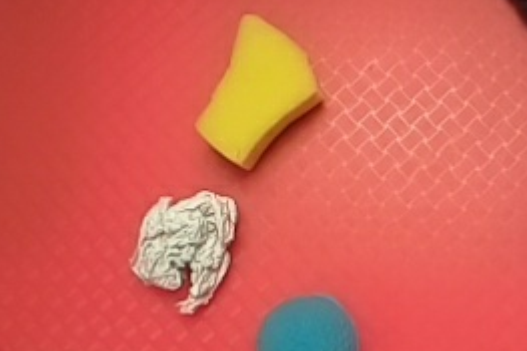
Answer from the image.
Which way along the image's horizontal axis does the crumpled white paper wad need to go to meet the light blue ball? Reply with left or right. Right.
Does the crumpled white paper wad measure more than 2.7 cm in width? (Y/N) Y.
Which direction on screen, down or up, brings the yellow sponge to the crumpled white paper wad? Down.
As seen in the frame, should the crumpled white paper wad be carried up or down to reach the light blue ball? Down.
